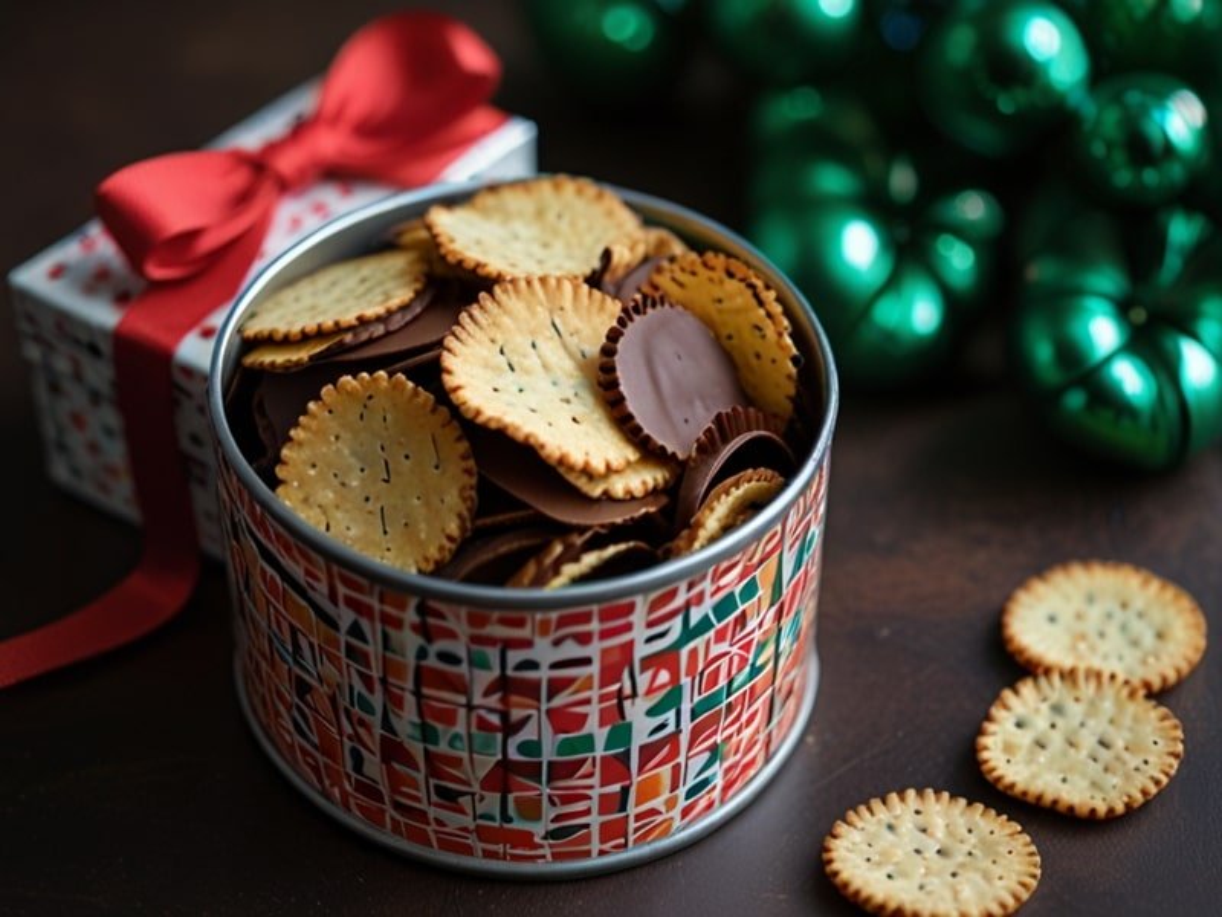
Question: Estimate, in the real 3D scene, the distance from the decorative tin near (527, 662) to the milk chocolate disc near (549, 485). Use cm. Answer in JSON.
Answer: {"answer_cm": 4}

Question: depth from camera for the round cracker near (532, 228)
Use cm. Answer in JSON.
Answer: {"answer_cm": 69}

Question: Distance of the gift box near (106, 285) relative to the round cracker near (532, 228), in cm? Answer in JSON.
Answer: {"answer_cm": 12}

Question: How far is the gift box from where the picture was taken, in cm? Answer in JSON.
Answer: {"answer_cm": 71}

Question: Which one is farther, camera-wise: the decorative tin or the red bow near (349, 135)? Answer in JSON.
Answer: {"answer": "red bow"}

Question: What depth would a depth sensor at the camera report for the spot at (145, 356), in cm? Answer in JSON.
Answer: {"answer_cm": 69}

